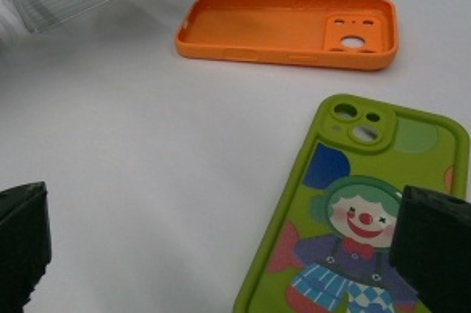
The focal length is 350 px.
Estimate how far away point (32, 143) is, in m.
0.231
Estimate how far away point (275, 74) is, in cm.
24.1
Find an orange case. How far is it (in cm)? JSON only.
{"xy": [335, 32], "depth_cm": 25.8}
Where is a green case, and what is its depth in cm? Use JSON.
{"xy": [328, 307], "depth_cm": 13.6}
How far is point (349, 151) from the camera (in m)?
0.180
